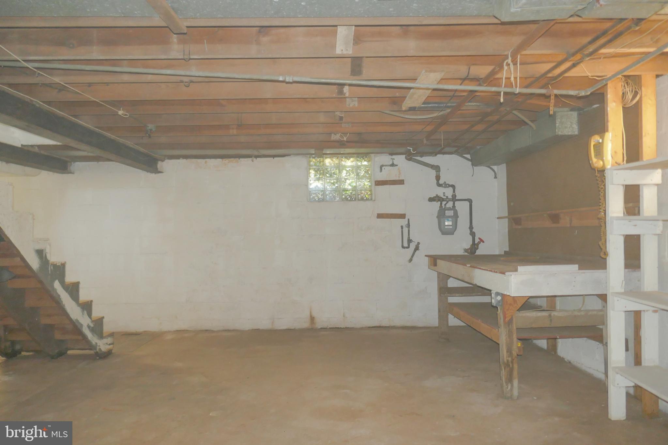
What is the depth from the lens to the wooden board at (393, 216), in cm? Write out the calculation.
Edges: (376, 215), (406, 216)
Physical size across the line of sight ~ 37.6 cm
Apparent size = sqrt((406 - 376)**2 + (216 - 215)**2) = 30 px
Focal length ~ 460 px
Depth = focal length * physical size / apparent size = 460 * 37.6 / 30 = 576.5 cm
